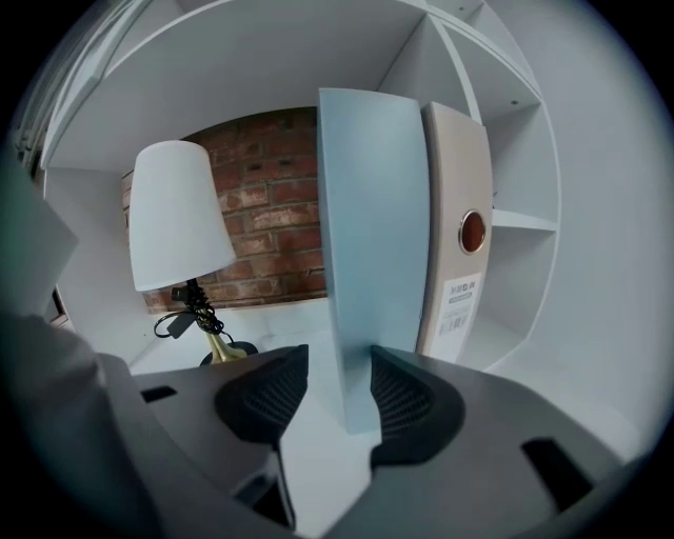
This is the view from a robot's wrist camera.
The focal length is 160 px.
How long would a straight line from the spot at pixel (268, 364) to the spot at pixel (447, 215) be, in cm?
12.4
How long would a straight line from the spot at pixel (304, 405) to the spot at pixel (373, 311) be, in cm?
22.4
How long would a straight line from the spot at pixel (377, 376) to the spot at pixel (402, 284) be, in cm?
5.9
The spot at pixel (304, 405) is how far from the camera, in cm?
19.5
I'd like the distance from the camera to the spot at pixel (377, 376). Report lengths in cm.
8.5
Tell me how far into the scene the spot at pixel (373, 311) sits, measured from the camera. Report lengths in cm.
9.2
Distance of the spot at pixel (447, 215) from the lens, in cm?
7.9
What's the z-distance of the spot at pixel (484, 230) from the camera, in cm?
8.7
